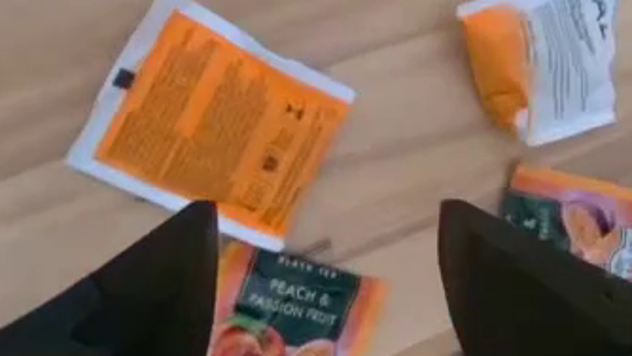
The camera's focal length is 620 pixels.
The orange sachet @ (216, 116) is at a depth of 20.6 cm.
To bring the tool in line with the orange sachet @ (216, 116), nudge it left.
